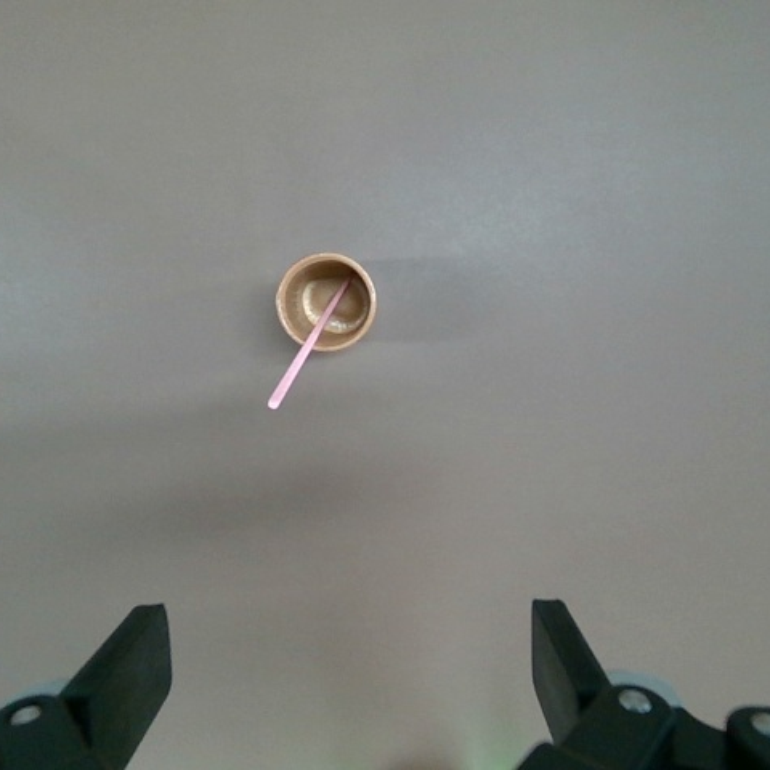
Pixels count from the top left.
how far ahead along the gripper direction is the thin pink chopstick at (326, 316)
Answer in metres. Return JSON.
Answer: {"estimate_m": 0.412}
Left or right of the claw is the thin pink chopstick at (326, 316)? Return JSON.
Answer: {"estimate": "left"}
